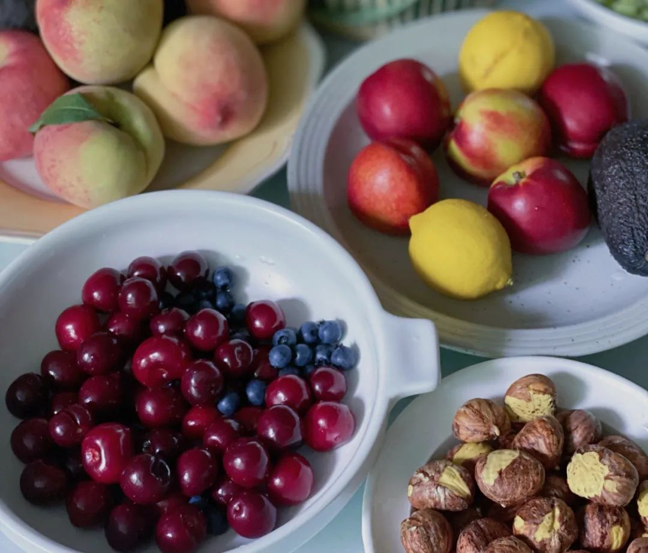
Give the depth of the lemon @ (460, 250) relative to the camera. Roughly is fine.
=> Around 0.54 metres.
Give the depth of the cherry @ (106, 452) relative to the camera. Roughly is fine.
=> Around 0.48 metres.
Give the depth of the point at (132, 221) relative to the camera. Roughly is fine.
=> Around 0.55 metres.
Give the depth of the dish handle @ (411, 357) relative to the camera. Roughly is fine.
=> Around 0.48 metres.
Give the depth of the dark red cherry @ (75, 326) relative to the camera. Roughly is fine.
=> Around 0.52 metres.
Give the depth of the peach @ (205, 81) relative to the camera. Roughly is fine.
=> Around 0.59 metres.
